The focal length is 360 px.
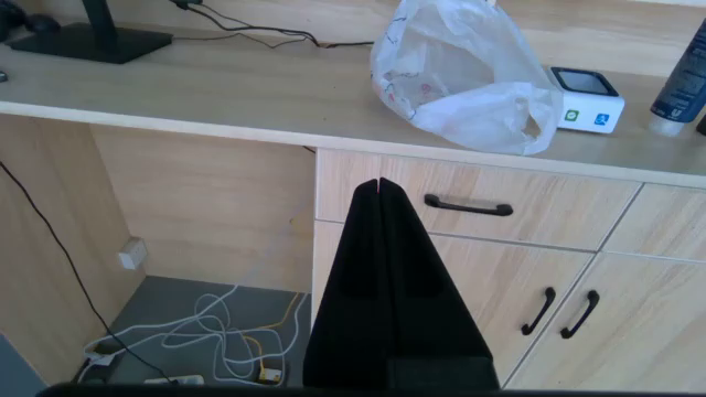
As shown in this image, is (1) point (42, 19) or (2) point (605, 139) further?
(1) point (42, 19)

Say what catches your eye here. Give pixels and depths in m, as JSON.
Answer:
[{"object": "shopping bag", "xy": [469, 72], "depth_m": 0.659}]

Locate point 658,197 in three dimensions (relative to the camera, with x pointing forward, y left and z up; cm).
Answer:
(52.6, -44.6, 1.7)

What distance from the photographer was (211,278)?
1.508 m

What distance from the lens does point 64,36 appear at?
0.731 metres

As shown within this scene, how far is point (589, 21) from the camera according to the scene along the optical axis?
809 mm

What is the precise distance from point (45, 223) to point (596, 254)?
1.312 meters

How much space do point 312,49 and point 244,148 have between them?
0.407 m

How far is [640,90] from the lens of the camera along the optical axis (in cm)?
76.7

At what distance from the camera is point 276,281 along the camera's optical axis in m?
1.488

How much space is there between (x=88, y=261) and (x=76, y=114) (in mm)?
918

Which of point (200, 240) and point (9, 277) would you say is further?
point (200, 240)

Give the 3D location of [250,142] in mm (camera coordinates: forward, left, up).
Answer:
(1085, 315, 200)

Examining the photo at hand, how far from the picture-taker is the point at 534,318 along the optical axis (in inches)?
27.59

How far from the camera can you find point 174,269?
1.488 meters

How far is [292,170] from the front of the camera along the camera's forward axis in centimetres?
113.8

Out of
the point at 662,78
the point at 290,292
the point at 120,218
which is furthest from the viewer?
the point at 290,292

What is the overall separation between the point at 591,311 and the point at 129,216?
143.7 centimetres
